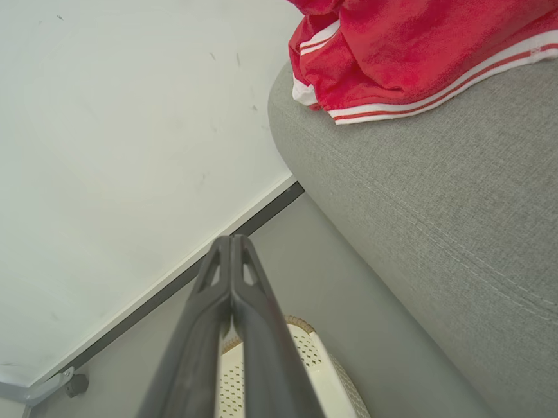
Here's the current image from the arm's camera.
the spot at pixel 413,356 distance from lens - 0.470 metres.
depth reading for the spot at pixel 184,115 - 0.628 metres.
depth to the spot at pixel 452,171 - 0.218 metres.
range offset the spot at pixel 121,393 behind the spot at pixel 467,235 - 0.547 metres.
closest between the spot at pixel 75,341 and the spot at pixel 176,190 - The spot at pixel 176,190.
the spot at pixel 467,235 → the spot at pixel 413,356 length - 0.347 metres.
